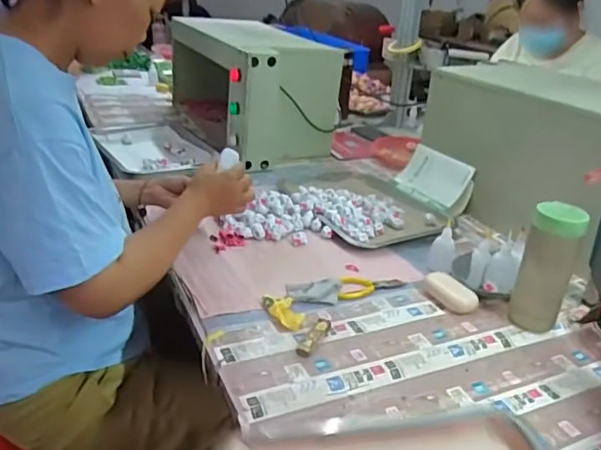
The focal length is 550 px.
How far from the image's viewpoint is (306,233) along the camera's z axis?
1.00 meters

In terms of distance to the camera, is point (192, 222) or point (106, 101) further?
point (106, 101)

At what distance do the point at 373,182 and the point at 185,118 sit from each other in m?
0.61

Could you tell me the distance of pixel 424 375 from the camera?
2.326 ft

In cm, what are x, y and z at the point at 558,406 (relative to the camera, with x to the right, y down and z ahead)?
(32.0, 22.5, 68.2)

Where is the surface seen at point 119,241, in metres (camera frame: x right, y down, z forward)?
(-0.237, 0.021, 0.722)

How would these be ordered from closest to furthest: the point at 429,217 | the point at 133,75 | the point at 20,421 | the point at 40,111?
the point at 40,111
the point at 20,421
the point at 429,217
the point at 133,75

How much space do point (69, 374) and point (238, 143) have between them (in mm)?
623

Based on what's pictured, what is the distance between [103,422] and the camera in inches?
32.07

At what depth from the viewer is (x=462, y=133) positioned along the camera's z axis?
112.9cm

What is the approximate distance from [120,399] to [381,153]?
876 mm

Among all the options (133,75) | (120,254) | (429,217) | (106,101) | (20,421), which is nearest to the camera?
(120,254)

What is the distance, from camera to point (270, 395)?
25.18 inches

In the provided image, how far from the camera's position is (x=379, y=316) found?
0.81 metres

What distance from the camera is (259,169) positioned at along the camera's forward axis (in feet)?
4.19

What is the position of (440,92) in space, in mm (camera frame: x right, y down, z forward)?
(299, -283, 1178)

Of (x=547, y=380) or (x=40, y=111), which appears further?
(x=547, y=380)

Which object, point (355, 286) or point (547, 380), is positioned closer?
point (547, 380)

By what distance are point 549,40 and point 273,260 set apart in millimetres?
1163

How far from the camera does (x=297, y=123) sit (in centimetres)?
133.2

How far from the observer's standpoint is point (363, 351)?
2.387ft

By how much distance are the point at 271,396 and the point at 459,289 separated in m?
0.35

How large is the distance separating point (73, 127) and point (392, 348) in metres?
0.49
